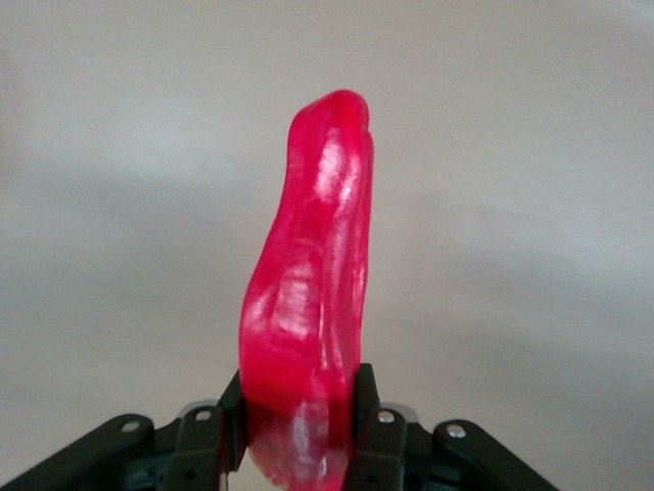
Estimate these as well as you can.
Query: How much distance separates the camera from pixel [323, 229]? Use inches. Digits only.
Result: 4.5
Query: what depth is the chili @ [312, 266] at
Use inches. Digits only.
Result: 4.5
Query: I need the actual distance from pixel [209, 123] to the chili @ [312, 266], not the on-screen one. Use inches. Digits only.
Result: 10.0
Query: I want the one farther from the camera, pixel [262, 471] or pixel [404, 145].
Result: pixel [404, 145]
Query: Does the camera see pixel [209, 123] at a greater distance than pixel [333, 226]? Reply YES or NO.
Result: YES.
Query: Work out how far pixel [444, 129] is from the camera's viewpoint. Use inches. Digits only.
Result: 12.3
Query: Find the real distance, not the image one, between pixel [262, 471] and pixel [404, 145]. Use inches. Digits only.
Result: 10.0
